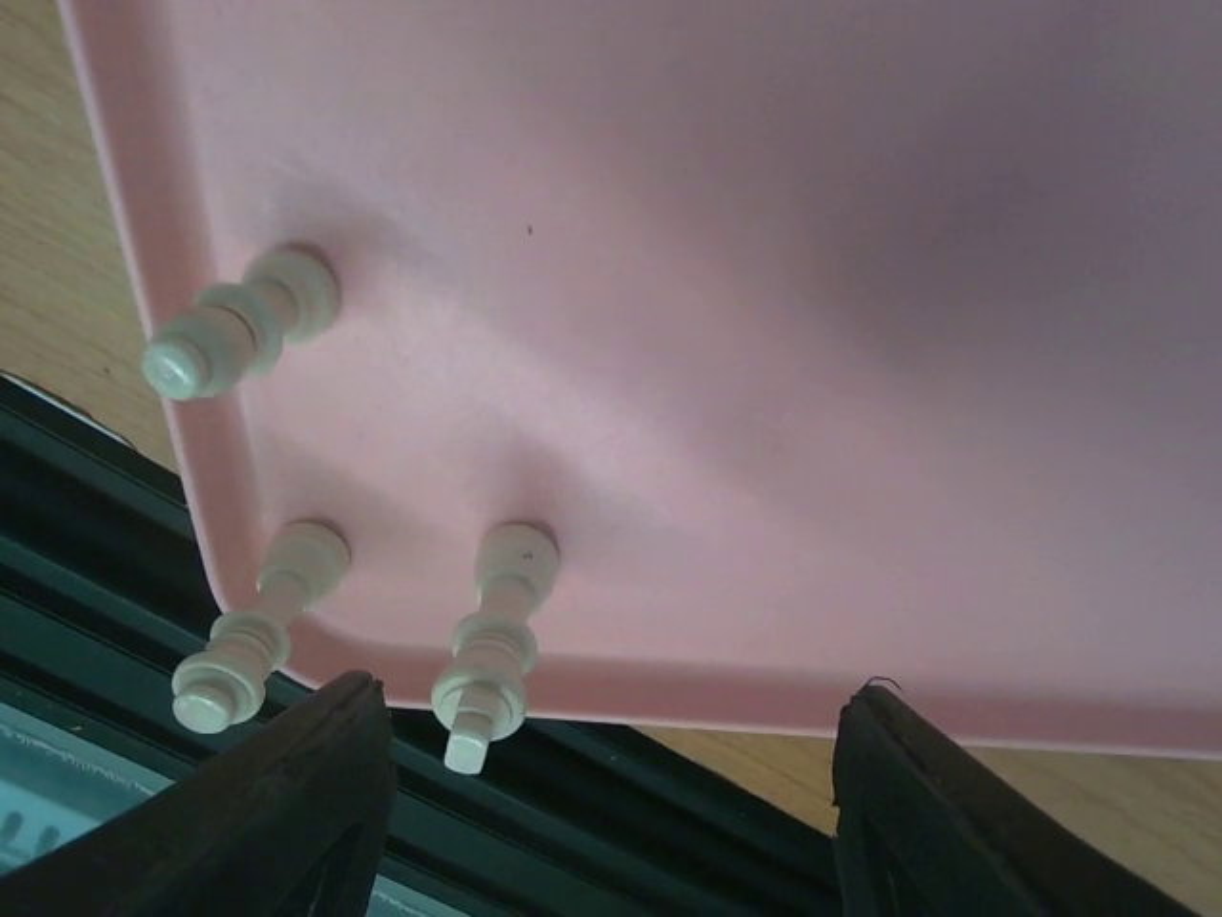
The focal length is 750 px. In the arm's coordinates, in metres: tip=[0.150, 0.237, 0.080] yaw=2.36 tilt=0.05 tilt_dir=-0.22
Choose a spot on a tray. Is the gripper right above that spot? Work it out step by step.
Tray: pixel (766, 287)
Spot straight below the gripper: (637, 470)
Offset right in the image ≈ 0.023 m
Offset up in the image ≈ 0.038 m
Image right, in the arm's axes = (cos(yaw), sin(yaw)) = (cos(2.36), sin(2.36)) = (-0.710, 0.704)
Image up, in the arm's axes = (-sin(yaw), cos(yaw)) = (-0.704, -0.710)
Move = offset right × image right + offset up × image up = 0.023 × (-0.710, 0.704) + 0.038 × (-0.704, -0.710) = (-0.043, -0.011) m
Goal = tip + move = (0.150, 0.237) + (-0.043, -0.011) = (0.107, 0.226) m
Length of the move = √((-0.043)² + (-0.011)²) = 0.044 m
Lined up (within 0.02 m)? 0.044 ≥ 0.02, so no
